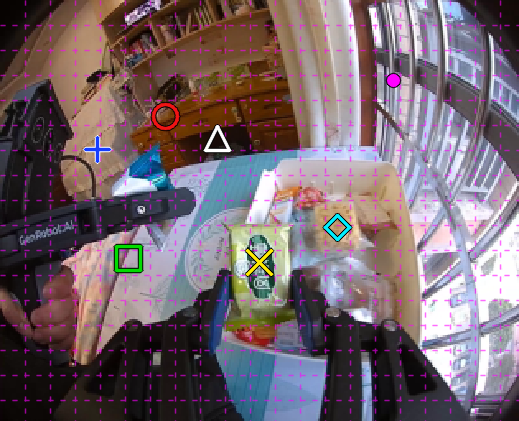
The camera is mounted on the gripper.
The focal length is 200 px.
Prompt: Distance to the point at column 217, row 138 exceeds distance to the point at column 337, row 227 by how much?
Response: 1.268 metres.

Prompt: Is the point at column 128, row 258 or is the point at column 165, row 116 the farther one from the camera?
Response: The point at column 165, row 116.

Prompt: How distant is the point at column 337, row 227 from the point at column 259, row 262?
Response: 0.172 metres.

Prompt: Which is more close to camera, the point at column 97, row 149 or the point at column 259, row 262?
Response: The point at column 259, row 262.

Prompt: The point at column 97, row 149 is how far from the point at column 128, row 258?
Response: 1.373 metres.

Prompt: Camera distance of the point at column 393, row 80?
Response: 0.343 metres.

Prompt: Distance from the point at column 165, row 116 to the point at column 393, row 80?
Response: 1.222 metres.

